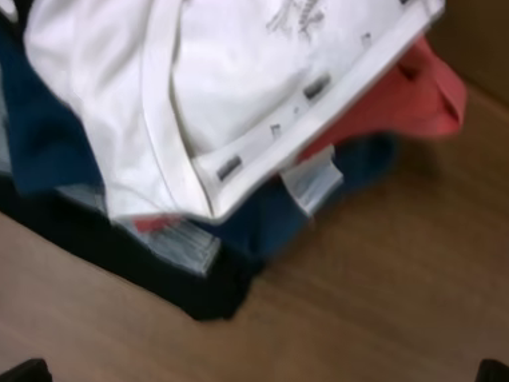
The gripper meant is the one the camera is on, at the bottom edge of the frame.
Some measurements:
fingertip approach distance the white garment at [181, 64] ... 0.140 metres
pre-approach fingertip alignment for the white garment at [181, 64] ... 0.039 metres left, 0.052 metres up
